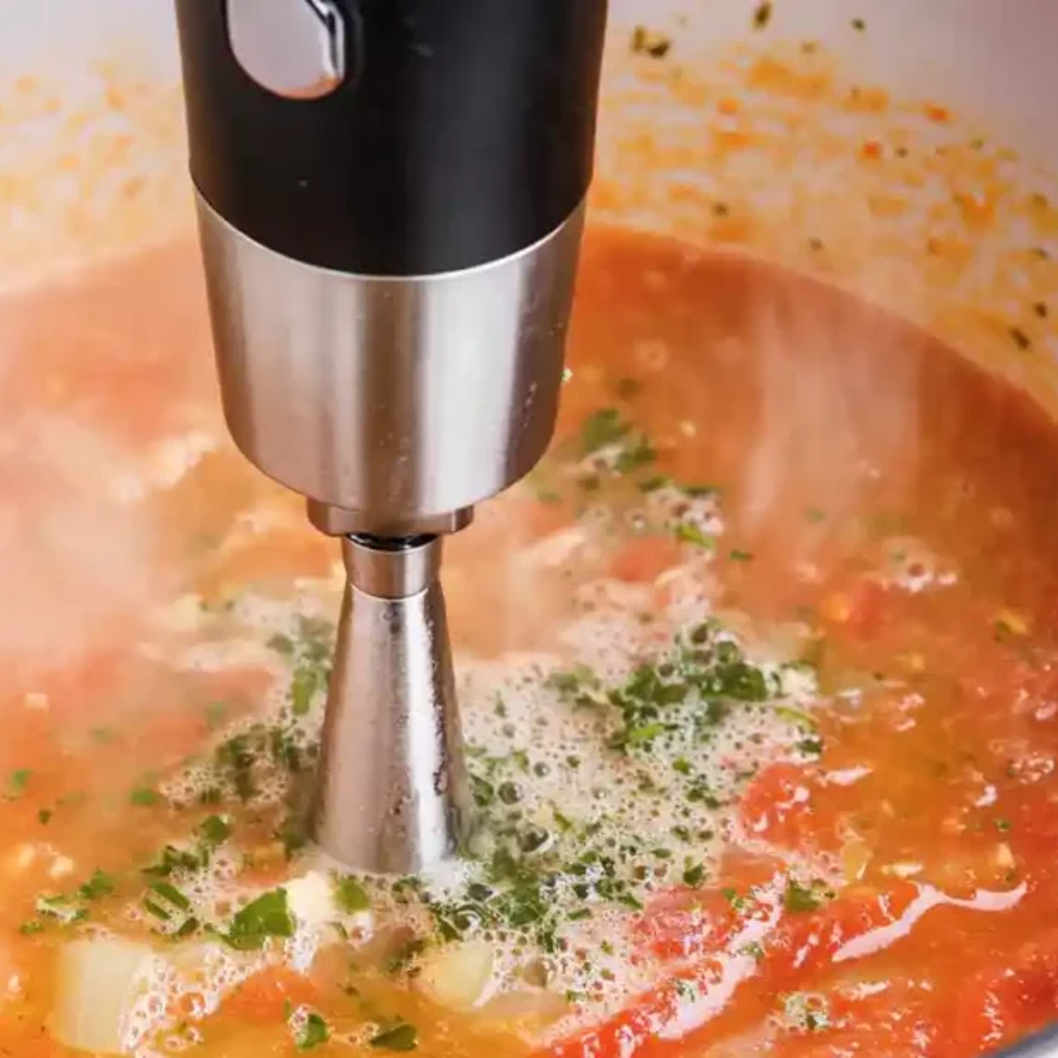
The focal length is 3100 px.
The camera sees the stainless steel blender shaft at (392, 717) at a depth of 50.4 cm.
Of the spot at (754, 581) and the diced onion piece at (98, 993), the shallower in depth is the diced onion piece at (98, 993).
The spot at (998, 746) and the diced onion piece at (98, 993) are 17.3 cm apart.
Measured from the camera, the spot at (998, 746) is 56.8 cm away.
Measured from the camera, the spot at (938, 926) is 53.6 cm away.
As the crow flies, the stainless steel blender shaft at (392, 717) to the spot at (601, 976) is 6.0 cm.
From the viewpoint of this photo, the spot at (601, 976) is 52.3 cm away.
